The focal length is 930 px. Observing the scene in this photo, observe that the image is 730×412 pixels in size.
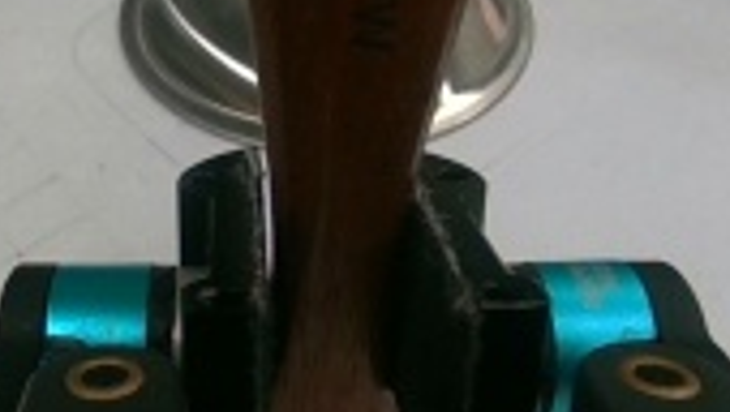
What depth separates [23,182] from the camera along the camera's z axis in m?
0.275

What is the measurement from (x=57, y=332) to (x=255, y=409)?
0.76 inches

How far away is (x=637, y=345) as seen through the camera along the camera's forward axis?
7.6cm

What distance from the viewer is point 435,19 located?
74 mm

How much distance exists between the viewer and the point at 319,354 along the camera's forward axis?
0.094 m

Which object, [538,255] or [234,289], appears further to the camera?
[538,255]

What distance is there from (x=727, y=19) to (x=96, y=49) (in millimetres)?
222

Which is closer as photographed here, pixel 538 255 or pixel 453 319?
pixel 453 319

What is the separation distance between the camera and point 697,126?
308mm

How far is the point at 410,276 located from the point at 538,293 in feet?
0.051

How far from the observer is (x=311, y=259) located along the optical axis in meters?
0.089

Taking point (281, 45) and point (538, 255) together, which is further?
point (538, 255)

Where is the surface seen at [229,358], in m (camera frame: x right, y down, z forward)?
(-0.011, 0.012, 0.075)

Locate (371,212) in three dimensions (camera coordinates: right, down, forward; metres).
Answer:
(0.000, 0.001, 0.086)

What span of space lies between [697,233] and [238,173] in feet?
0.686

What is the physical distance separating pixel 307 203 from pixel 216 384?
0.019 meters

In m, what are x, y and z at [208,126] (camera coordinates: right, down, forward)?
(-0.051, -0.025, 0.296)

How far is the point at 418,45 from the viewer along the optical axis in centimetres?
7.5

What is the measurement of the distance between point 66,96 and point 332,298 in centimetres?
23.7

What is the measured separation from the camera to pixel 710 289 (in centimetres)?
26.4

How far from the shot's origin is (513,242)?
0.890 ft
